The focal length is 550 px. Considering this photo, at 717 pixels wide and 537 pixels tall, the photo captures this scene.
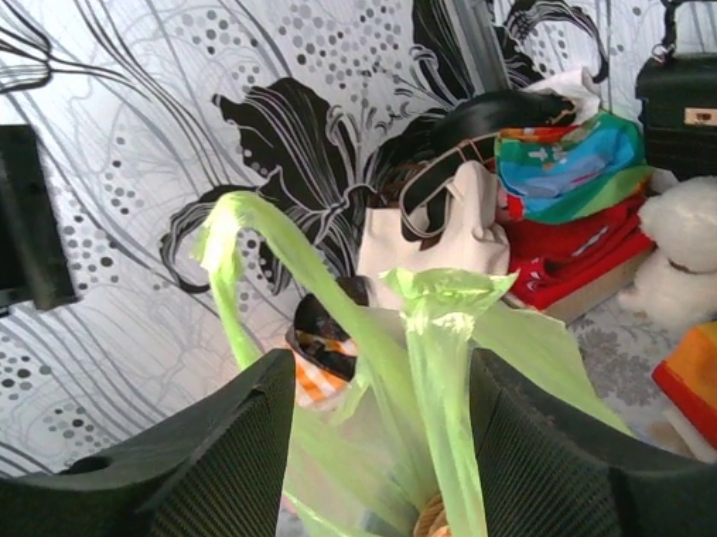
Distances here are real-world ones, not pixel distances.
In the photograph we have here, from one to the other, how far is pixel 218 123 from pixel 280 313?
1.110ft

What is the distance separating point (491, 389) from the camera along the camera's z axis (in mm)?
112

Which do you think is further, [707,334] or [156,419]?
[156,419]

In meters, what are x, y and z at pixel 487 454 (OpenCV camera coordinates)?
(0.028, 0.040, 0.116)

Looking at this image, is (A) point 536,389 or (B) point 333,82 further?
(B) point 333,82

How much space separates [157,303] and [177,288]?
3.6 cm

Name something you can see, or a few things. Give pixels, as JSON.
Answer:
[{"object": "bag handle", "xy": [441, 353]}]

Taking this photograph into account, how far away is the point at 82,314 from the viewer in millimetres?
796

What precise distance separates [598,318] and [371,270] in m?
0.362

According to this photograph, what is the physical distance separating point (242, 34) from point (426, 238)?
0.392 m

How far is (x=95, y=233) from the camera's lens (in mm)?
763

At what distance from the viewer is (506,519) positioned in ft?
0.323

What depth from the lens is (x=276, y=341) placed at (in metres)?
0.983

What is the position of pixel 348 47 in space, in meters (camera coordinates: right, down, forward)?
(-0.014, -0.332, 0.838)

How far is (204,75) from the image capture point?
0.752m

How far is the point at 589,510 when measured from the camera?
5.9cm

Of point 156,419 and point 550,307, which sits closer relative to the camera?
point 550,307

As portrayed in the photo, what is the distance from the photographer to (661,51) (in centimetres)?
59.7
